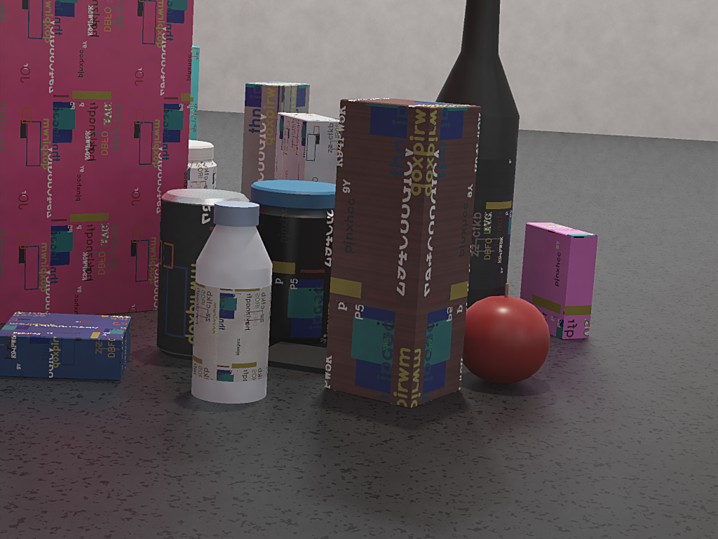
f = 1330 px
Which is the closer of the two, the bottle near <232, 309> or the spot at <302, 149>?
the bottle near <232, 309>
What's the camera depth reading for the tile near <298, 357>?
approximately 39.5 inches
the depth at the box near <65, 346>?
approximately 36.1 inches
Estimate, in the real 3D scene, the distance from the bottle near <232, 309> to the spot at <264, 187>.
approximately 8.0 inches
Estimate the distance between the camera and the spot at <264, 187>.
approximately 41.5 inches
Find the real distance, not the image one, between the box near <65, 346> and the tile near <298, 357>.
approximately 7.1 inches
distance from camera to the spot at <472, 290>?
approximately 44.4 inches
What's the distance between the spot at <41, 88> and the spot at <147, 29>?
approximately 4.2 inches
